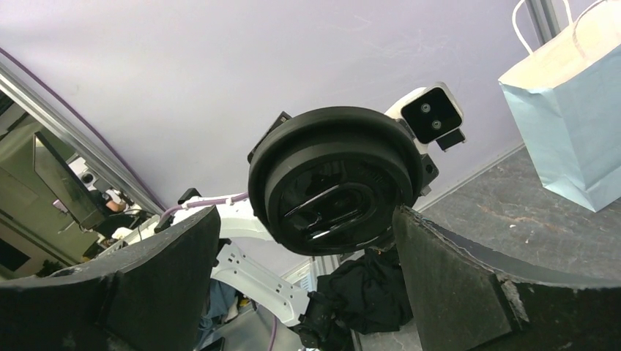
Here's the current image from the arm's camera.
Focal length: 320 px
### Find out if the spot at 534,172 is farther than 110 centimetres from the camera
no

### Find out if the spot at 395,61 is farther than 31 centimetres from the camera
yes

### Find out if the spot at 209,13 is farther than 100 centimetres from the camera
no

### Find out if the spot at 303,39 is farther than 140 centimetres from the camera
no

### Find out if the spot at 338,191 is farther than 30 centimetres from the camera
no

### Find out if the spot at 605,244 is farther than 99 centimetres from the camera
no

